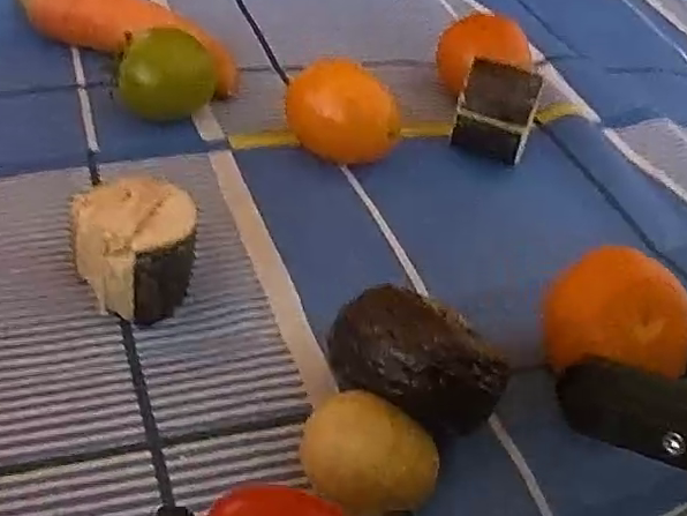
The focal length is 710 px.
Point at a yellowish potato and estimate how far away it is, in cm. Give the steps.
Position in the image: (369, 453)
Opposite edges: (309, 418), (426, 498)
Span in pixels = √((426 - 309)² + (498 - 418)²) = 142 px
Real span ≈ 2.9 cm
Distance from the camera = focal length · real span / span in pixels = 710 · 2.9 / 142 = 14.5 cm
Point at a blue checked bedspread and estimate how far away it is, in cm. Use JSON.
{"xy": [12, 346], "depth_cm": 16.5}
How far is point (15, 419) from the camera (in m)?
0.151
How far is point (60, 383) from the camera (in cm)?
16.0
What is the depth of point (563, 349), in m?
0.161
